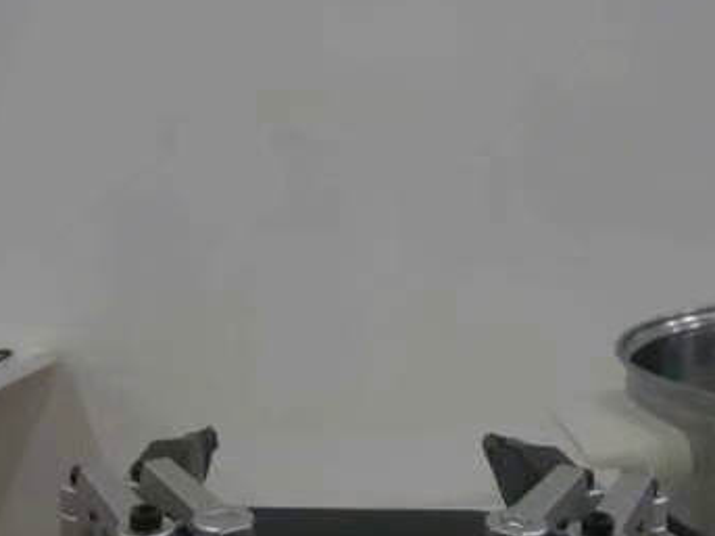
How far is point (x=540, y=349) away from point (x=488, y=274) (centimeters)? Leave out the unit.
9.1

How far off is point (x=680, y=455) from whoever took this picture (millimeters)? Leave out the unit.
311

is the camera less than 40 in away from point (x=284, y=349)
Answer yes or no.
yes

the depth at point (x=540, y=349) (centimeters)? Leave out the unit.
68.5

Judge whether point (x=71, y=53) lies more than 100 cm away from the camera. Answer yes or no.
no

